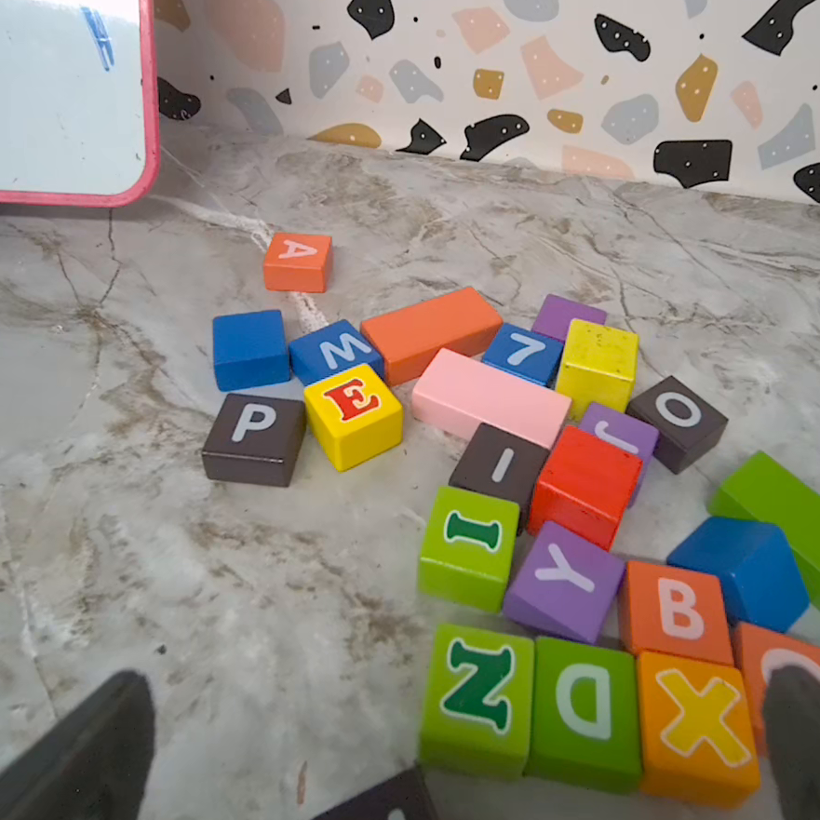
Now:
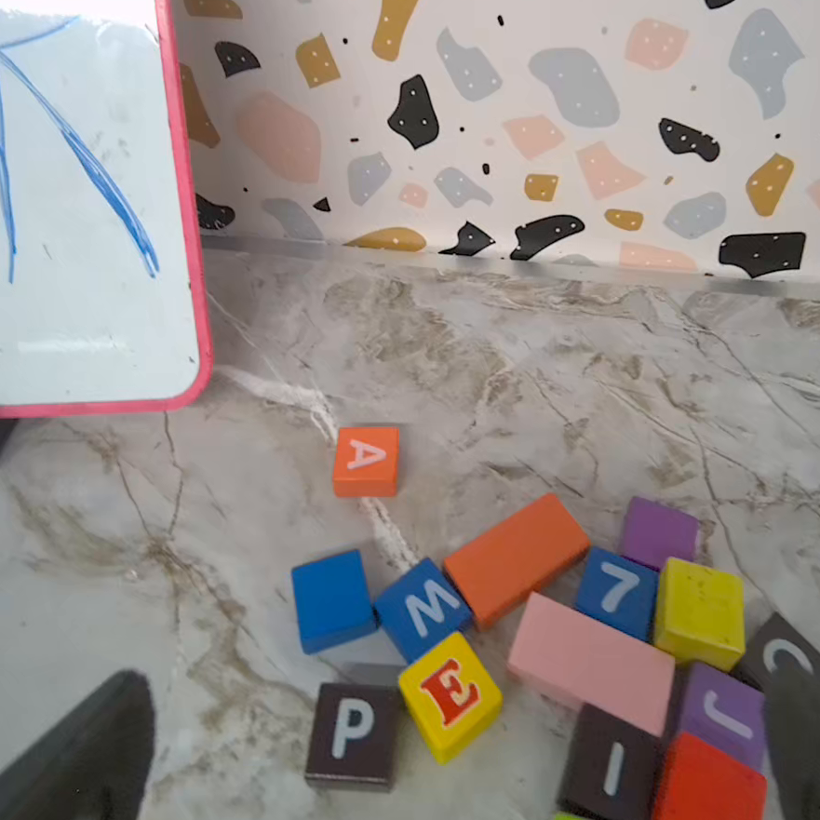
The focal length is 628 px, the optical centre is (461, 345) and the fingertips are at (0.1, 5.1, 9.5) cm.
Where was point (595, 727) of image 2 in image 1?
[488, 437]
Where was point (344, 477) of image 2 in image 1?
[274, 263]
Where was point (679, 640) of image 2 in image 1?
[574, 373]
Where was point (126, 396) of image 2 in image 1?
[71, 188]
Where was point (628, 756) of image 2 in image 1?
[517, 457]
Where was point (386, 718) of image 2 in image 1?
[290, 432]
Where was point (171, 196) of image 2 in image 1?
out of view
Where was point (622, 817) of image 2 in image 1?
[506, 494]
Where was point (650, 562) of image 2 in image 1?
[557, 336]
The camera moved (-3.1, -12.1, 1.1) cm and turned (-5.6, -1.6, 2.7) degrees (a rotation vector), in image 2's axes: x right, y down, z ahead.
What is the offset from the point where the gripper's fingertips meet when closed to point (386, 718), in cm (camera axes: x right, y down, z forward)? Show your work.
Match in image 1: (290, 432)
Lens distortion: small
Corrected for the turn = (290, 432) rotated by (5.6, 1.6, -2.7) degrees = (313, 377)
Disparity in y = 377 − 718 = -341 px
Pixels from centre = 377 − 345 = 32 px
Depth = (focal length × move down − pixels from centre × move ahead) / disparity = (628 × (-12.1) − 32 × 1.1) / (-341) = (-7598.8 − 35.2) / (-341) = -7634 / (-341) = 22.4 cm
Right of the camera ≈ -2.7 cm
Down from the camera ≈ 12.4 cm
Offset = (right, down, depth) − fingertips = (-2.7, 12.4, 22.4) − (0.1, 5.1, 9.5) = (-2.8, 7.3, 12.9) cm
Between the fingers? no
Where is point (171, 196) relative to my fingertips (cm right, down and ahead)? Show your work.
Match in image 1: out of view, so can't triangulate
Depth ≈ 28.3 cm
Right of the camera ≈ -13.1 cm
Down from the camera ≈ -6.3 cm
Offset = (right, down, depth) − fingertips = (-13.1, -6.3, 28.3) − (0.1, 5.1, 9.5) = (-13.2, -11.4, 18.8) cm
Between the fingers? no
